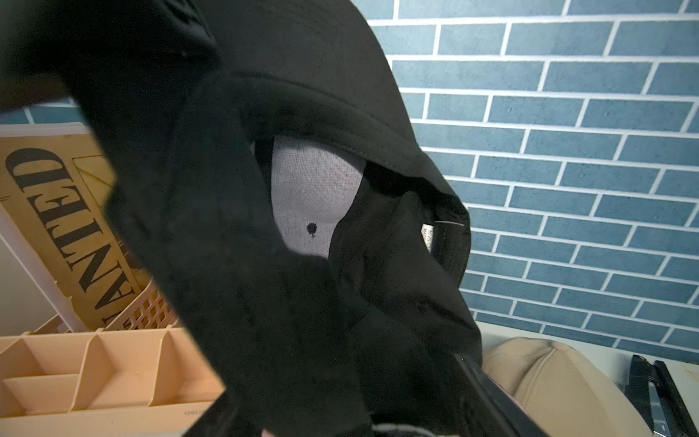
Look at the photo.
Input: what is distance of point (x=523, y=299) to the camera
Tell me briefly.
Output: From the lens, point (x=523, y=299) is about 470 millimetres away.
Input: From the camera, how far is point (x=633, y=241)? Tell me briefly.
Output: Point (x=633, y=241) lies at roughly 387 millimetres from the camera.
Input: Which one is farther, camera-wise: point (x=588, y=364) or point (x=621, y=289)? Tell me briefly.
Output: As for point (x=588, y=364) and point (x=621, y=289), the farther away is point (x=621, y=289).
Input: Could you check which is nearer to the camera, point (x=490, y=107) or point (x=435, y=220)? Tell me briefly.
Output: Looking at point (x=490, y=107) and point (x=435, y=220), what sits nearer the lens is point (x=435, y=220).
